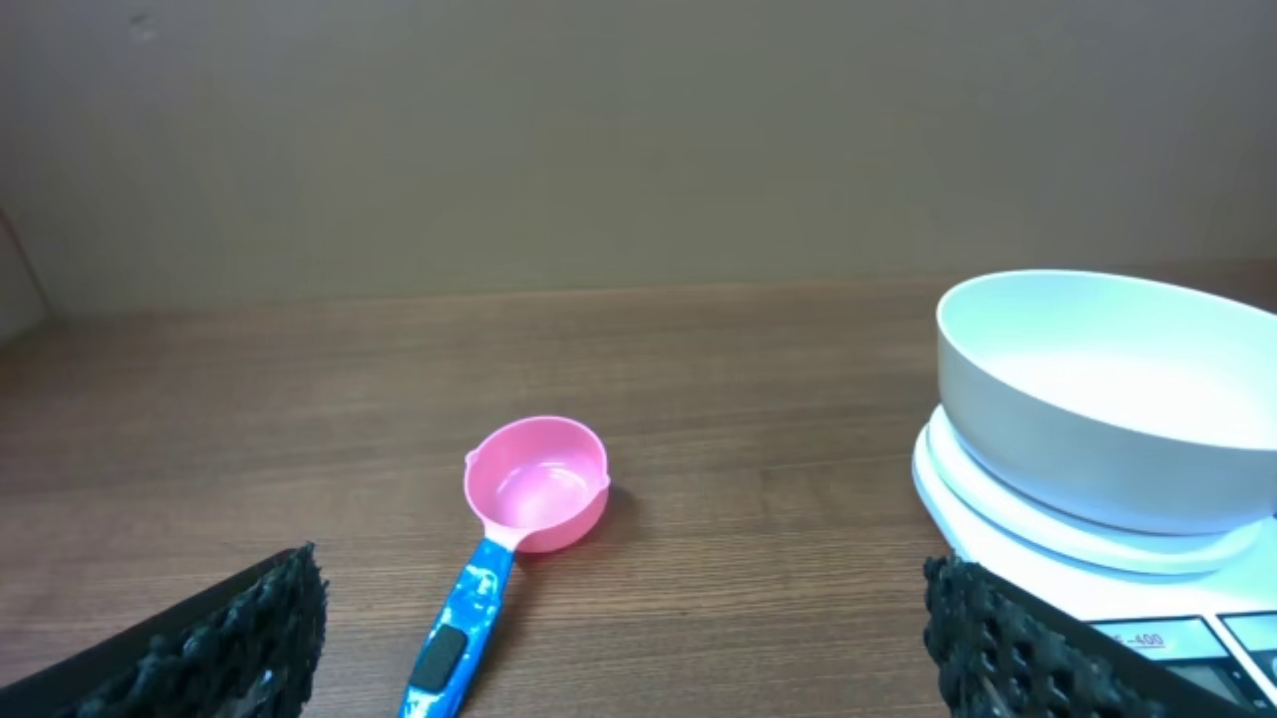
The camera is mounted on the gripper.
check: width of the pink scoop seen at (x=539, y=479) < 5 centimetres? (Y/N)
N
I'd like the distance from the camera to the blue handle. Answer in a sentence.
Along the camera's viewing axis, the blue handle is 26.1 centimetres out.
